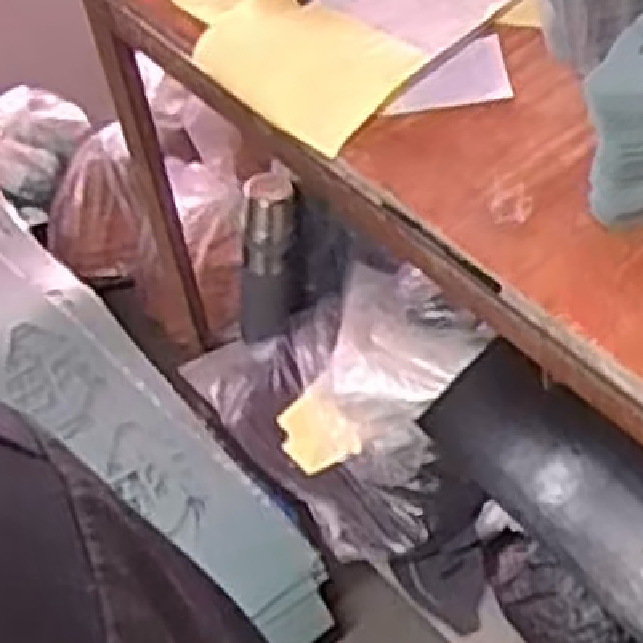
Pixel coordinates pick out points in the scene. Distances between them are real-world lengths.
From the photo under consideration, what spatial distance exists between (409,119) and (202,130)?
2.644ft

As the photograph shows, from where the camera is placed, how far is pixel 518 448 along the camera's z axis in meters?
1.318

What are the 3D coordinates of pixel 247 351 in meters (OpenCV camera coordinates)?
(-0.095, 0.040, 1.594)

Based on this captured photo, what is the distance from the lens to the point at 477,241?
3.176 ft

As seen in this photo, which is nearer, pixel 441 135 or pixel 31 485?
pixel 31 485

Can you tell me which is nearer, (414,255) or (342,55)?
(414,255)

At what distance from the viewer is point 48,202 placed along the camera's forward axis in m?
1.934

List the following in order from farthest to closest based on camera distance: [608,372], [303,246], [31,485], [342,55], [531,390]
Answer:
[303,246] > [531,390] > [342,55] > [608,372] > [31,485]

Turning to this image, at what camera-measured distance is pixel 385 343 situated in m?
1.400

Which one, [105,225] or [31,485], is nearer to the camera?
[31,485]

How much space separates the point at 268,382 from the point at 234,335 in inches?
6.66

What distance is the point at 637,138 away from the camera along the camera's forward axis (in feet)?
2.888

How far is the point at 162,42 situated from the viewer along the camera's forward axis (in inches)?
45.99

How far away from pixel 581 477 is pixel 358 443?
26.5cm

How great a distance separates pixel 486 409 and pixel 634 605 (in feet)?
0.856

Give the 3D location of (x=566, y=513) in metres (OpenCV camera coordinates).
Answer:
(0.259, 0.203, 1.272)

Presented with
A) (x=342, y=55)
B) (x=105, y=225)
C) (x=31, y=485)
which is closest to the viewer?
(x=31, y=485)

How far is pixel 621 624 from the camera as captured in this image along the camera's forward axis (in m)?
1.236

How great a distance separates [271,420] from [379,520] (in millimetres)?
191

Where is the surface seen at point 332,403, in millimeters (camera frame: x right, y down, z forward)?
(14, 96, 1426)

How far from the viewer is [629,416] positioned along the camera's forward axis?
0.855 metres

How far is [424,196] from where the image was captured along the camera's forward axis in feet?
3.313

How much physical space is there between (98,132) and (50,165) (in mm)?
157
